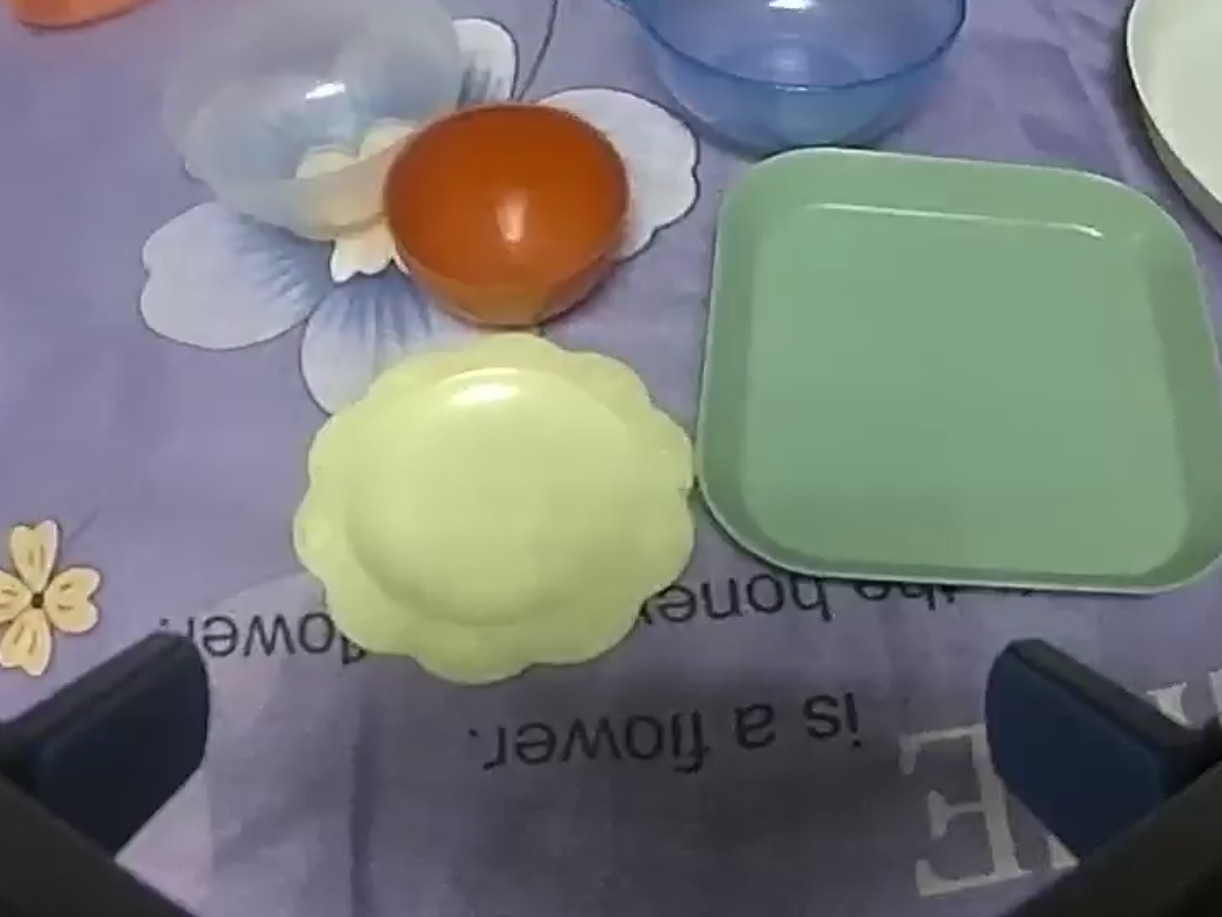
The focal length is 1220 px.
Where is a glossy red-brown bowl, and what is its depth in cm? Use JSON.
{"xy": [510, 209], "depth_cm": 31.8}
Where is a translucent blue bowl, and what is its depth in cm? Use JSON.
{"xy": [802, 20], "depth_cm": 40.8}
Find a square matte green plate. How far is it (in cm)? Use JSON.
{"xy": [966, 373], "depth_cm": 31.6}
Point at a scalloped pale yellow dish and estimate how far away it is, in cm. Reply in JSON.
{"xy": [499, 529], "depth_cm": 29.1}
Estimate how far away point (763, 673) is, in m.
0.27
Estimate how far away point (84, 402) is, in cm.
32.5
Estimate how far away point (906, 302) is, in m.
0.33
